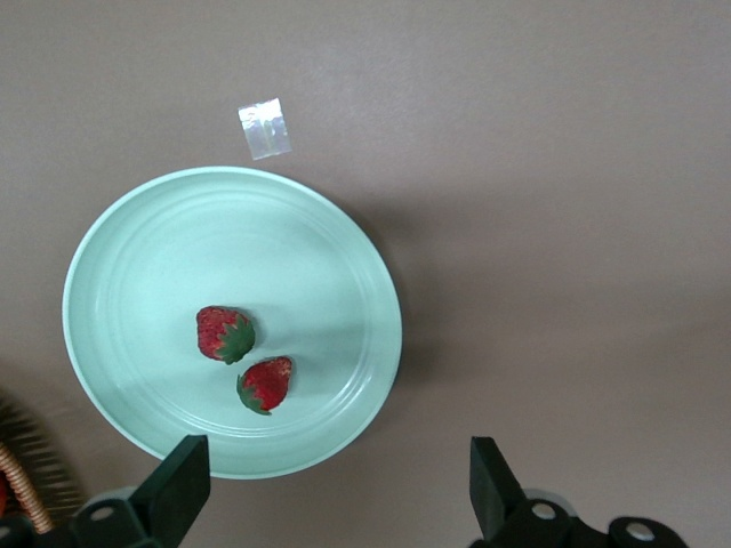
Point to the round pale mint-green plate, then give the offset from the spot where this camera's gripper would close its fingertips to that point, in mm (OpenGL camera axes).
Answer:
[138,240], offset (-125, 85, -94)

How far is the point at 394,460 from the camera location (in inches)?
12.42

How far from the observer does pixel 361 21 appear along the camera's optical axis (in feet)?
0.795

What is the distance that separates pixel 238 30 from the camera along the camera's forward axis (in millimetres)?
242

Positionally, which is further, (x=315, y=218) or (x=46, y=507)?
(x=46, y=507)

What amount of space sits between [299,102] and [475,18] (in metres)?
0.108

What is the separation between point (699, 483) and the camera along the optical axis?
327mm

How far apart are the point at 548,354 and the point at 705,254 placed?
117mm

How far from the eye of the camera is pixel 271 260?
268 millimetres

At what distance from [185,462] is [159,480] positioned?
0.038 ft

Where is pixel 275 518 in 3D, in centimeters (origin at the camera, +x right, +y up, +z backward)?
(-6.9, -17.8, -32.7)

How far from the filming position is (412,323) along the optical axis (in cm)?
28.9

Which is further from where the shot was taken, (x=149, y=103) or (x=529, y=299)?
(x=529, y=299)

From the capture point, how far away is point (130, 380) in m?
0.278

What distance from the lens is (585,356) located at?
29.7 cm

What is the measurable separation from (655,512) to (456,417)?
17.7 cm

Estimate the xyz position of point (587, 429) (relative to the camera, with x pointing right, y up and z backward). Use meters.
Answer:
(0.155, -0.107, -0.312)
